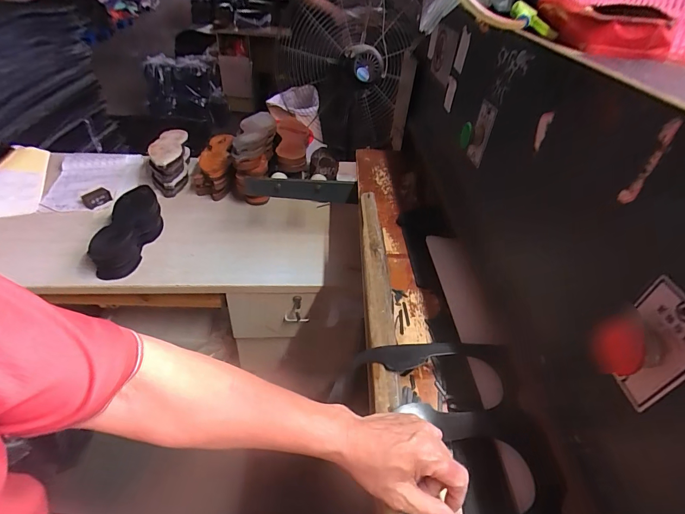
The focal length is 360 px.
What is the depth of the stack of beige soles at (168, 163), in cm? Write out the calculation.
Edges: (166, 130), (172, 197)
True size ≈ 22.5 cm
Apparent size = sqrt((172 - 166)^2 + (197 - 130)^2) = 67 px
Distance = focal length * true size / apparent size = 360 * 22.5 / 67 = 120.9 cm
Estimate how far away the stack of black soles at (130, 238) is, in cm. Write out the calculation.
Edges: (154, 191), (97, 277)
True size ≈ 27.4 cm
Apparent size = sqrt((154 - 97)^2 + (277 - 191)^2) = 103 px
Distance = focal length * true size / apparent size = 360 * 27.4 / 103 = 95.8 cm
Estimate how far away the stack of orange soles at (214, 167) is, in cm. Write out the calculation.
Edges: (218, 134), (214, 201)
True size ≈ 22.8 cm
Apparent size = sqrt((218 - 214)^2 + (201 - 134)^2) = 67 px
Distance = focal length * true size / apparent size = 360 * 22.8 / 67 = 122.5 cm
